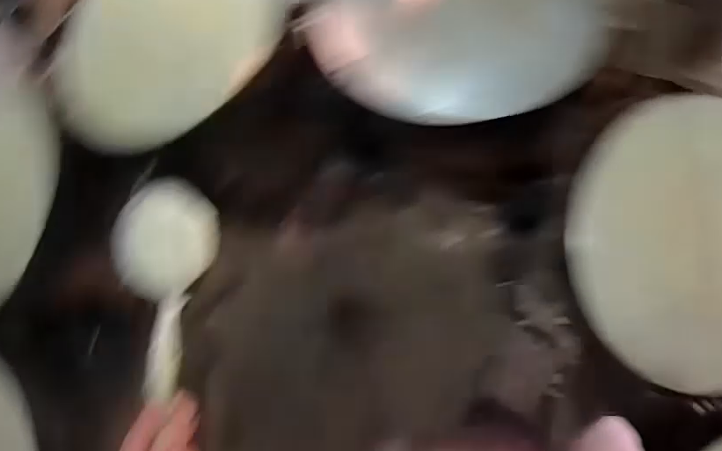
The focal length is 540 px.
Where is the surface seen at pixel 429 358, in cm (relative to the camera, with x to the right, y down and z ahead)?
(17.7, 35.4, 139.6)

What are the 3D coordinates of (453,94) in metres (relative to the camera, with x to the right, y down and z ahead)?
(0.110, -0.157, 0.633)

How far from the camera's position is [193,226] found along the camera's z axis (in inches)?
17.93

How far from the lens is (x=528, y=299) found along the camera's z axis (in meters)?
1.32

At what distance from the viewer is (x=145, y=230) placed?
1.512 feet

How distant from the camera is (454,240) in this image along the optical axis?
135.2 centimetres

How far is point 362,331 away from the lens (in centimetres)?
142.9

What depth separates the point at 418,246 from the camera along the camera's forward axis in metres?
1.37

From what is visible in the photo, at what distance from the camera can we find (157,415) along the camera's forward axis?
367 millimetres

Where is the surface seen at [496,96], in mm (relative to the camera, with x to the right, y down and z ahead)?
(162, -155, 624)

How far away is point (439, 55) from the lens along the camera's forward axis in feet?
2.06

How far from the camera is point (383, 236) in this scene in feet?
4.50
